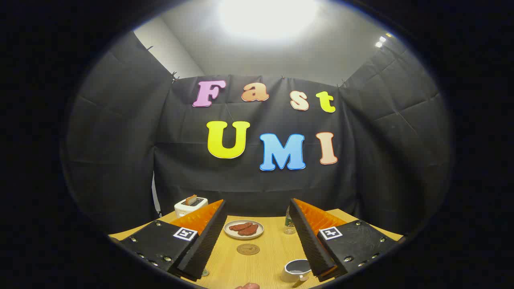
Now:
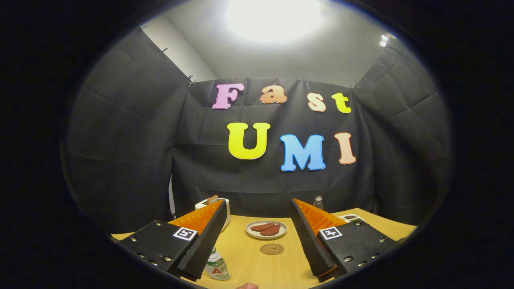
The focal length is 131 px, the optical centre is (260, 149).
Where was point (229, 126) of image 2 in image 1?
[208, 124]
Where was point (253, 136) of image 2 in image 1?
[232, 134]
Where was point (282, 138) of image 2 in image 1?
[261, 137]
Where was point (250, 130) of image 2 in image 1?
[230, 129]
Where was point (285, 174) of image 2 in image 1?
[264, 174]
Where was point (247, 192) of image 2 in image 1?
[226, 192]
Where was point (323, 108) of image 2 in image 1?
[305, 107]
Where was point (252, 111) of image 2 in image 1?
[233, 109]
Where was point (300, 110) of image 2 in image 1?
[281, 108]
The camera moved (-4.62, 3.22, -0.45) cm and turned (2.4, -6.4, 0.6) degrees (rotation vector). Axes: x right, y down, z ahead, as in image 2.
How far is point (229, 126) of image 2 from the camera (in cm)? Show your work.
In image 1: (208, 124)
Lens distortion: too large to triangulate
Depth by eye ≈ 94.4 cm
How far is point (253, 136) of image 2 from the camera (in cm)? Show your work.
In image 1: (232, 134)
Lens distortion: small
Corrected for the turn = (232, 134) rotated by (-2.4, 6.4, -0.6) degrees = (247, 140)
Parallax in x = 247 − 253 = -6 px, too small to triangulate
Depth by eye ≈ 93.3 cm
